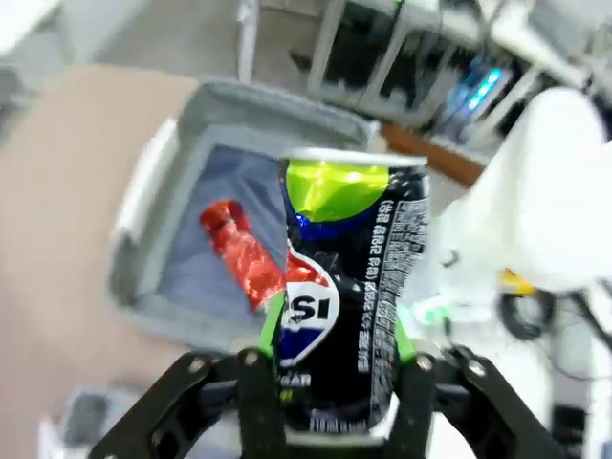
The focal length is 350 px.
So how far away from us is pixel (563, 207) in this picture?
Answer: 223 millimetres
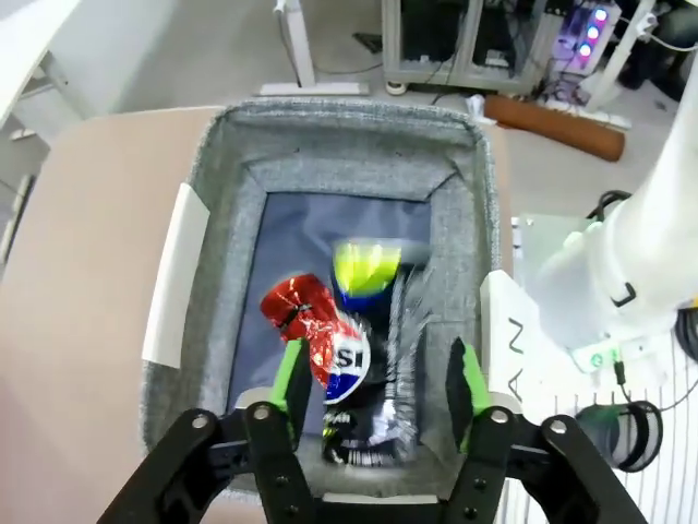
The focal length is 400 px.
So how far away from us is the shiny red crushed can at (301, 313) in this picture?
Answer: 292 millimetres
